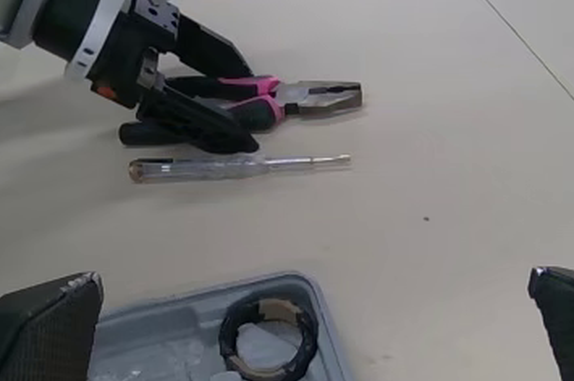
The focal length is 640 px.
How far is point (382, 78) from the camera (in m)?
0.454
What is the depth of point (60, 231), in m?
0.381
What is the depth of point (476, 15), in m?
0.503
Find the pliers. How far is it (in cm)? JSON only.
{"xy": [264, 100], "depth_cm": 42.0}
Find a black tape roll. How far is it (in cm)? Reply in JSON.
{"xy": [257, 309], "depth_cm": 30.4}
